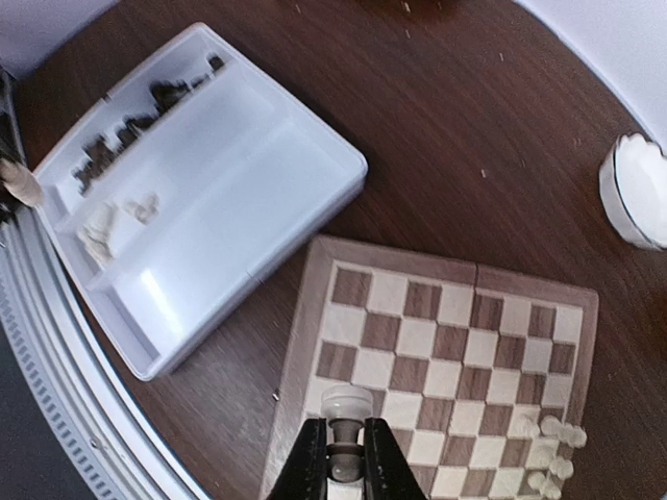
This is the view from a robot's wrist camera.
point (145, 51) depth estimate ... 36.9 centimetres
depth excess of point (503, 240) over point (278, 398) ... 5.3 centimetres
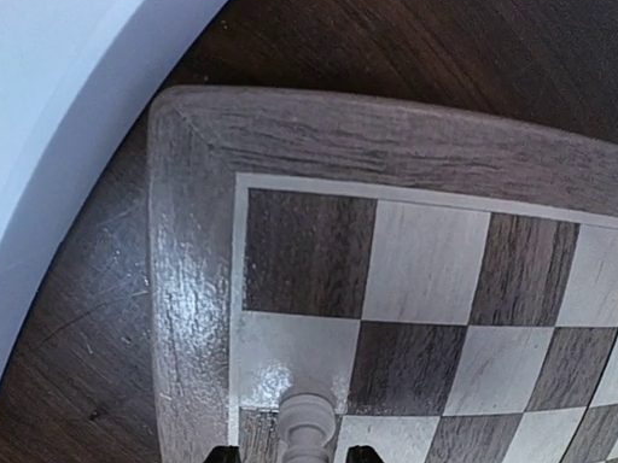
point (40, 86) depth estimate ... 10.3 centimetres
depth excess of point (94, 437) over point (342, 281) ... 4.0 centimetres
